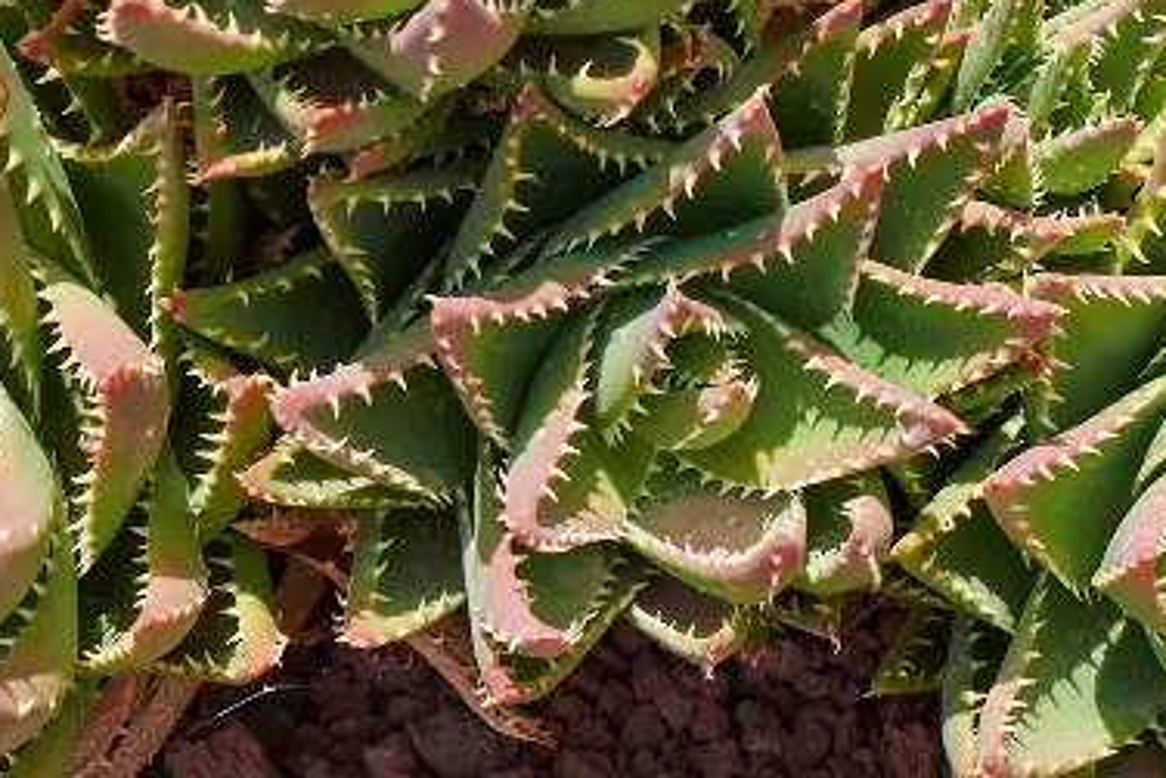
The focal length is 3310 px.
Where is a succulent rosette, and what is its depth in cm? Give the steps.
Location: (634, 361)
Endpoints: (262, 497), (975, 230)
Apparent size = sqrt((975 - 262)^2 + (497 - 230)^2) = 761 px
Real size ≈ 17.5 cm
Distance from the camera = focal length * real size / apparent size = 3310 * 17.5 / 761 = 76.1 cm
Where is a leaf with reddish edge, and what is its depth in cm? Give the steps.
Location: (814, 413)
Endpoints: (683, 450), (962, 429)
Apparent size = sqrt((962 - 683)^2 + (450 - 429)^2) = 280 px
Real size ≈ 6.4 cm
Distance from the camera = focal length * real size / apparent size = 3310 * 6.4 / 280 = 75.7 cm
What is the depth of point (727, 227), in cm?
76.8
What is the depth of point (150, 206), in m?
0.780
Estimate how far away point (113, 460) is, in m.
0.738
